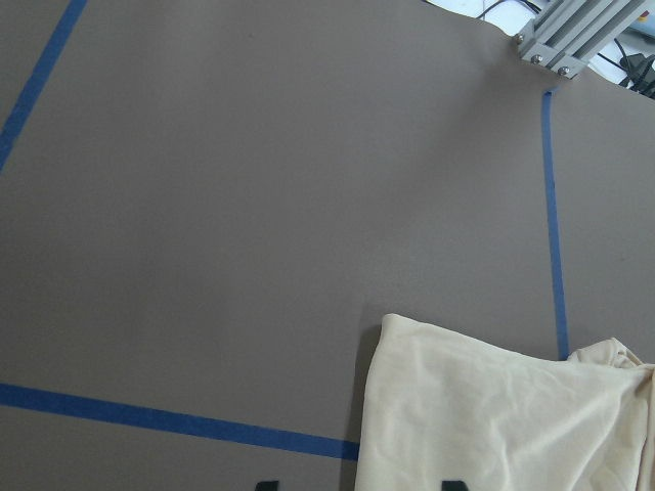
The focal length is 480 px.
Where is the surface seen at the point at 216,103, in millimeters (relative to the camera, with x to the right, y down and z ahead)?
(-79, -102, 336)

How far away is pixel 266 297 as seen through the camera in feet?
0.968

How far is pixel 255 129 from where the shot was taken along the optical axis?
0.338m

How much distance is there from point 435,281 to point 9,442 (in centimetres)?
26.5

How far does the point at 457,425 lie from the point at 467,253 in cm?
12.5

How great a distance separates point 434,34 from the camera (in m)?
0.439

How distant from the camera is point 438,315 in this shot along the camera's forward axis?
1.084 ft

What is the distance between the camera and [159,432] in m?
0.249

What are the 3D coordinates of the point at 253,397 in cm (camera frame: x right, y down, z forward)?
(-4.2, 8.5, 27.0)

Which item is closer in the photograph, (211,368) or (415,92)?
(211,368)

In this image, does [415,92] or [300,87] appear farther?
[415,92]

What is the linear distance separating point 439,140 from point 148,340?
0.268 m

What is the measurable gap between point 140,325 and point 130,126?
5.18 inches

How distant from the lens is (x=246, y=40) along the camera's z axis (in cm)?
36.5

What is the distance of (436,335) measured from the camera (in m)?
0.321

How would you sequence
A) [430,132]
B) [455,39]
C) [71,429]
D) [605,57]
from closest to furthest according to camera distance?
[71,429], [430,132], [455,39], [605,57]

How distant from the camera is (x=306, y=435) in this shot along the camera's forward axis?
0.272 meters

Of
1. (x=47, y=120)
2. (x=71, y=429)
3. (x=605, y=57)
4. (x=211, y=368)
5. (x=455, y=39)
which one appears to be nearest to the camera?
(x=71, y=429)

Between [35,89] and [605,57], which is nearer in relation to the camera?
[35,89]

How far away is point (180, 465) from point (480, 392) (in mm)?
189

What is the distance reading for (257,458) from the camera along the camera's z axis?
25.9cm

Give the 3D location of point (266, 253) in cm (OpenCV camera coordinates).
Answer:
(-3.9, 0.3, 30.6)

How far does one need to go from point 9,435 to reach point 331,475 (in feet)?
0.540
